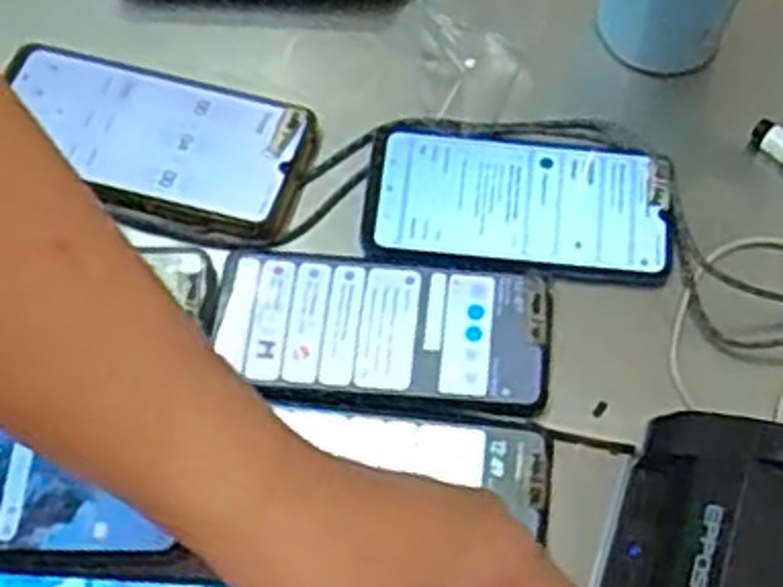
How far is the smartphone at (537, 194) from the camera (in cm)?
60.1
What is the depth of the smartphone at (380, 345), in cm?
56.7
